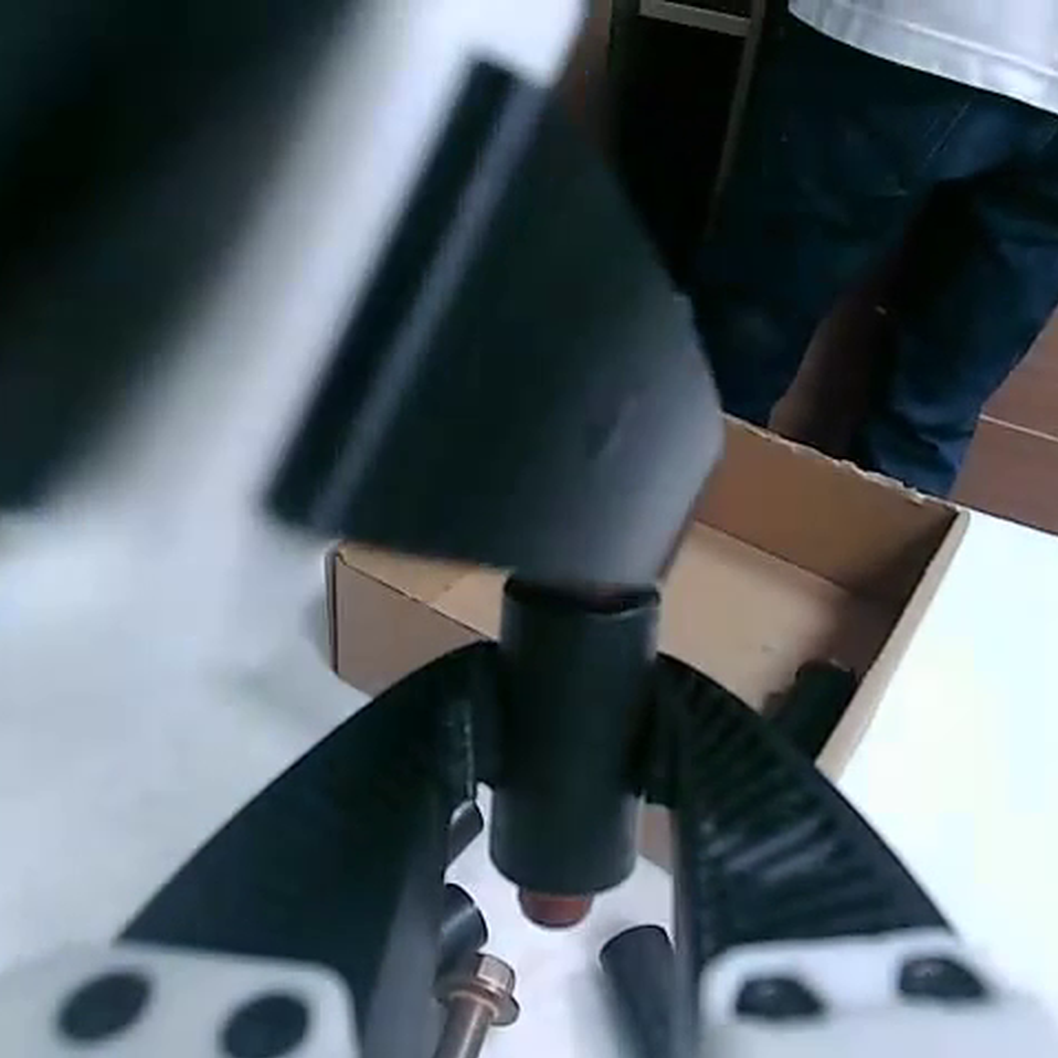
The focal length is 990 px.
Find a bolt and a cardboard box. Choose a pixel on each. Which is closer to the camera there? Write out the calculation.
Bolt: pixel (480, 999), depth ≈ 23.0 cm
Cardboard box: pixel (813, 557), depth ≈ 38.4 cm
Depths: 23.0 < 38.4
Answer: bolt
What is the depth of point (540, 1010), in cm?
24.2
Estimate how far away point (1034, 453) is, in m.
1.141
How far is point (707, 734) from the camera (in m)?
0.117
